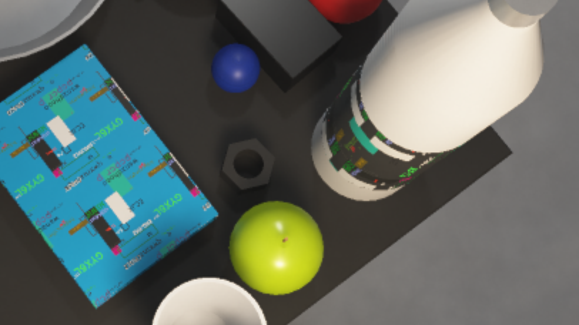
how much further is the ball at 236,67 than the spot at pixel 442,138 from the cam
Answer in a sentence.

The gap is 14.6cm.

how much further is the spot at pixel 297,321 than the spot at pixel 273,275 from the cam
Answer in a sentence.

The gap is 69.0cm.

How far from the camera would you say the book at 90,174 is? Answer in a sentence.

It's about 70.9cm away.

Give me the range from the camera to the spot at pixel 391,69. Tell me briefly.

55.8cm.

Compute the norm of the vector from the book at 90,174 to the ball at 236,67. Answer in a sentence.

They're about 14.4cm apart.

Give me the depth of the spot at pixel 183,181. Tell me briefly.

Somewhere near 72.1cm.

